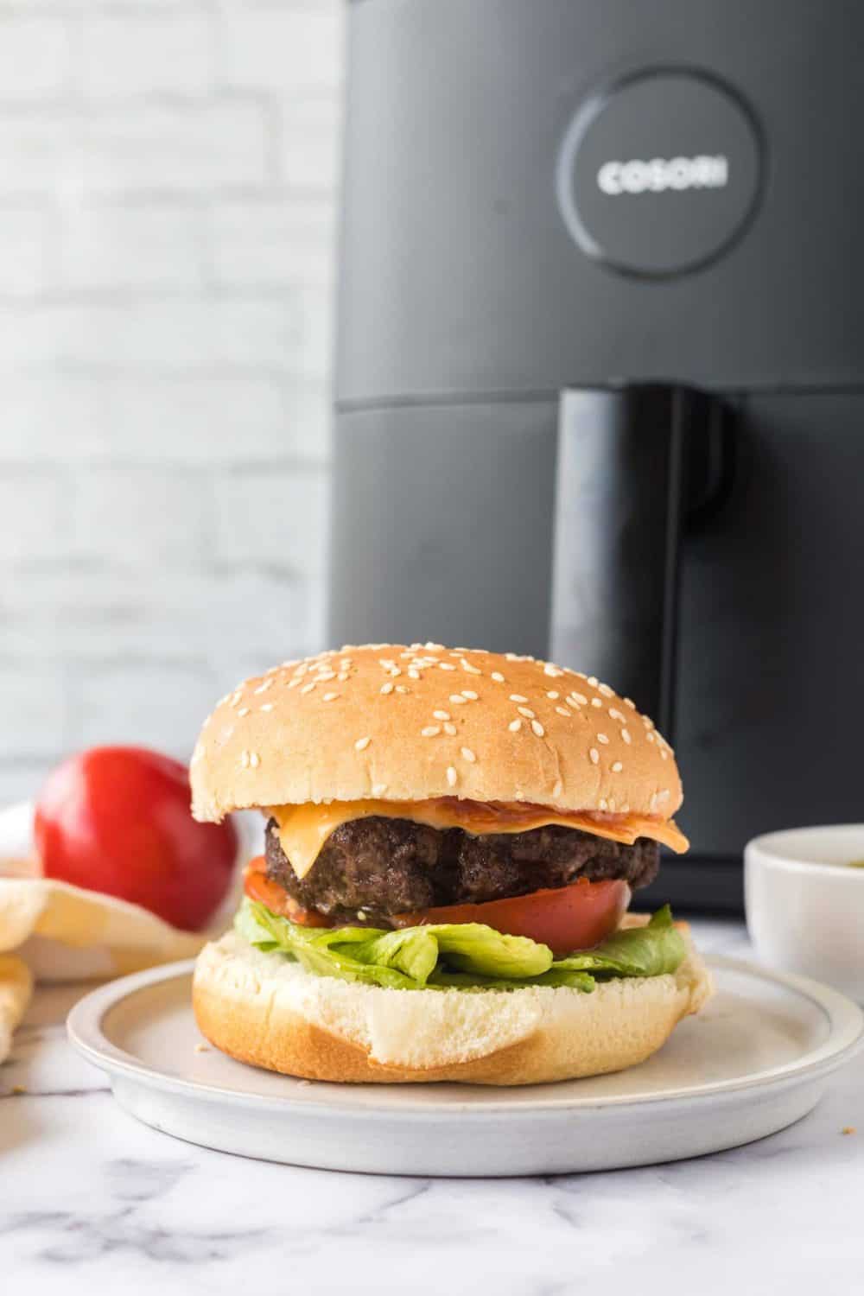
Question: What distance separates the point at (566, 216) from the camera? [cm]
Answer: Looks like 68.1 cm.

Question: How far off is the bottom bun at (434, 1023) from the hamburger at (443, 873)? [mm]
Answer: I'd say 44 mm.

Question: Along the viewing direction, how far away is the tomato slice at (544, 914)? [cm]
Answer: Maybe 52.5 cm.

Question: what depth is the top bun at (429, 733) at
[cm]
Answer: The camera is 50.7 cm from the top bun at (429, 733).

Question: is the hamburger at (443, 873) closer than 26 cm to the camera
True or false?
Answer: false

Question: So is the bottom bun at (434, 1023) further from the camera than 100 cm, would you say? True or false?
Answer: false

